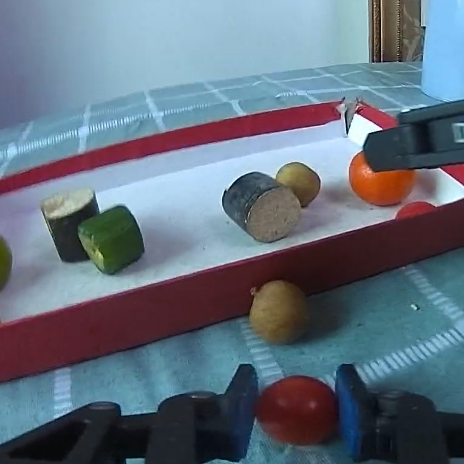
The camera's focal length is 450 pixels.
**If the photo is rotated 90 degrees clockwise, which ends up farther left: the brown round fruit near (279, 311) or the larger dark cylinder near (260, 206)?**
The brown round fruit

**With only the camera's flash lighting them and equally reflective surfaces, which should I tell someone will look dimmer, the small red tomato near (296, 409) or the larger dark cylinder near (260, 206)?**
The larger dark cylinder

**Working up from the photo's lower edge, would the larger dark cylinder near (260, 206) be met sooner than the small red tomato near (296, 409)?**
No

